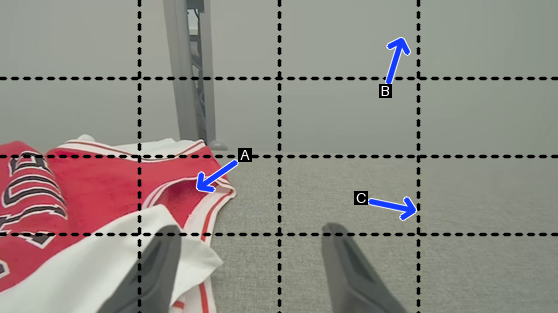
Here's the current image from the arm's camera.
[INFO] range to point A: 29 cm
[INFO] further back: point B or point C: point B
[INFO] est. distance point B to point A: 45 cm
